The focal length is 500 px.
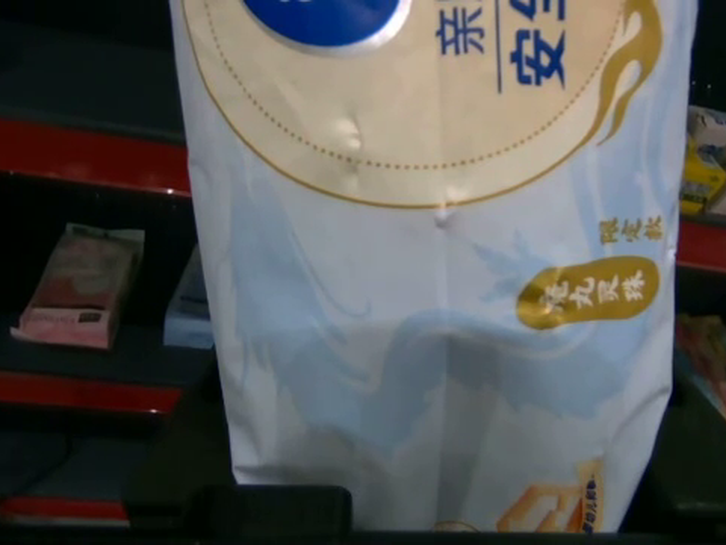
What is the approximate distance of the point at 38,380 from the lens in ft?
2.250

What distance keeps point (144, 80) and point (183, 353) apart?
0.419 m

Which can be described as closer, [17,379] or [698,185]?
[698,185]

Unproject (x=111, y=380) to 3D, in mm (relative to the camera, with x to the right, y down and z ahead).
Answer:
(-349, 150, 694)

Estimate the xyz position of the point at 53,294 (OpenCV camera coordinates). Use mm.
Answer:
(-445, 32, 722)

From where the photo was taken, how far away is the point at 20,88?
0.399 metres

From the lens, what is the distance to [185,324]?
0.720 m

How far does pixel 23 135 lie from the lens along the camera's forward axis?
0.382 metres

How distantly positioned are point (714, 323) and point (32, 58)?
3.551 feet

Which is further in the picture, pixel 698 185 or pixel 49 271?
pixel 49 271

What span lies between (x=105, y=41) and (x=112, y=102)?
0.118 m

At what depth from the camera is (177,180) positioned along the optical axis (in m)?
0.396

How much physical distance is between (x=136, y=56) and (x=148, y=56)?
10 millimetres

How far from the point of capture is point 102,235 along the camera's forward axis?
2.612 ft

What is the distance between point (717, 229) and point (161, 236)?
77.1 centimetres

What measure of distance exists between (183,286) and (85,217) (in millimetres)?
219

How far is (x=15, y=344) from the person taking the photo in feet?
2.289

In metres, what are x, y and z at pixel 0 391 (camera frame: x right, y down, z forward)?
(-0.495, 0.163, 0.688)

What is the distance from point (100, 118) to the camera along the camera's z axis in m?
0.387

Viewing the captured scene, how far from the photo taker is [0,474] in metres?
0.911
